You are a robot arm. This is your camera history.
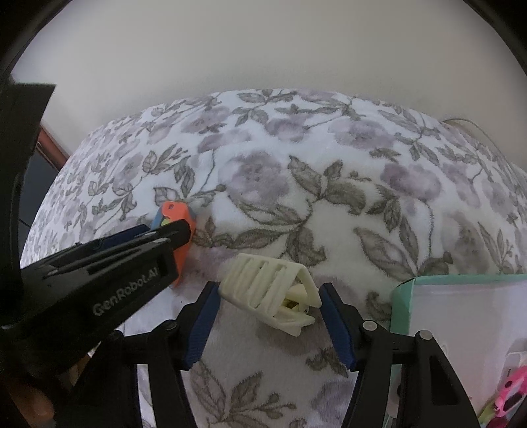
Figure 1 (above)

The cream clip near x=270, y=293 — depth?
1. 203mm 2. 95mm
2
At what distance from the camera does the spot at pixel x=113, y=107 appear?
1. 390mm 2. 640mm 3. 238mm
1
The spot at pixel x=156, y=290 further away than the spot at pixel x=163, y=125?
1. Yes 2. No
2
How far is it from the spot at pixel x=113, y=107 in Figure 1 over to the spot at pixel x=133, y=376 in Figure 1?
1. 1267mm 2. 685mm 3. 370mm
2
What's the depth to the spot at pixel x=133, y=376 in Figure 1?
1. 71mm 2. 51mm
2
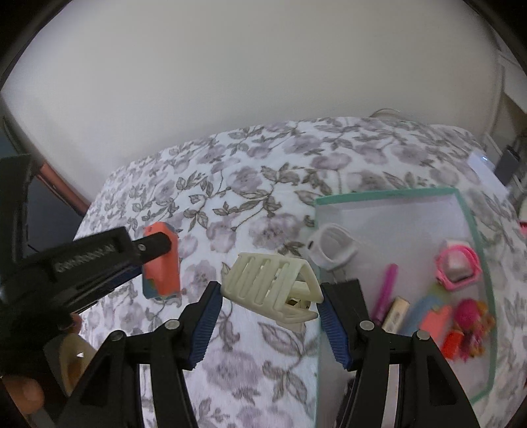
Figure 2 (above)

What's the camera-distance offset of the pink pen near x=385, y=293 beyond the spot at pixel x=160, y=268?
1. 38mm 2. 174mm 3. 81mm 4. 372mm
1
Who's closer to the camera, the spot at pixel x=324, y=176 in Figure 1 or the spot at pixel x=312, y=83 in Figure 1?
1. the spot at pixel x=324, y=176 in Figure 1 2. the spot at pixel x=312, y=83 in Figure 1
1
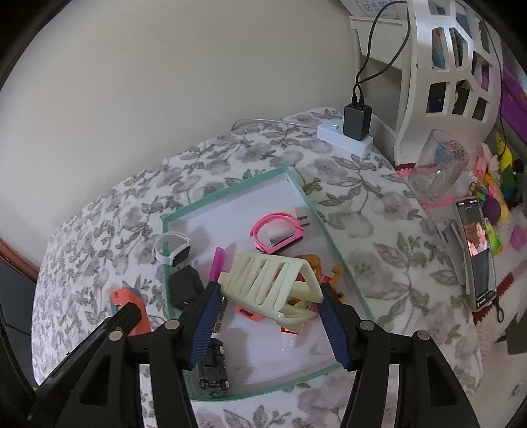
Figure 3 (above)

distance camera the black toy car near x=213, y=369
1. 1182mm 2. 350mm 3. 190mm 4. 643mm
3
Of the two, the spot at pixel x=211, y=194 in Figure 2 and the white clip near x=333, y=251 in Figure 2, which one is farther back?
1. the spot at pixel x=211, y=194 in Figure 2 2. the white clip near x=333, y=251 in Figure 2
1
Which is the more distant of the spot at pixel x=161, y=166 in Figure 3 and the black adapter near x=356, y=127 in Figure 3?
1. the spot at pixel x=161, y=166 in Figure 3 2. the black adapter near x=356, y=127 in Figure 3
1
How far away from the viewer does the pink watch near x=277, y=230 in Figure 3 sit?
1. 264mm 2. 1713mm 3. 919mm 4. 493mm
1
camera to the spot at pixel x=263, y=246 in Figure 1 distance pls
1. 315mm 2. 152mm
2
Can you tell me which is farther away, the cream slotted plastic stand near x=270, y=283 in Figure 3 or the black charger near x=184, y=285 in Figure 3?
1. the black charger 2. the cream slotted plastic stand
1
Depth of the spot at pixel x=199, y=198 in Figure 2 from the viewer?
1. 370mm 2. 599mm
1
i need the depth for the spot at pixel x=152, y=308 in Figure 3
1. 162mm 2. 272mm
2
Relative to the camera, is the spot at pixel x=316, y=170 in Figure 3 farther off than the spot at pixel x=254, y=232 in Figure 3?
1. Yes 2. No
1
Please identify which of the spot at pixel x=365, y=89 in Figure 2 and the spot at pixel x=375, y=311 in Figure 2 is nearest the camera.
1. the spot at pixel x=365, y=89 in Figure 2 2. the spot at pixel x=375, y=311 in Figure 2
2
